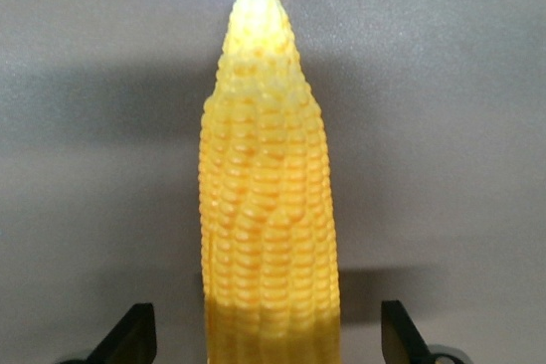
does the corn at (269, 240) fall within 5 cm of gripper tips
(yes/no) No.
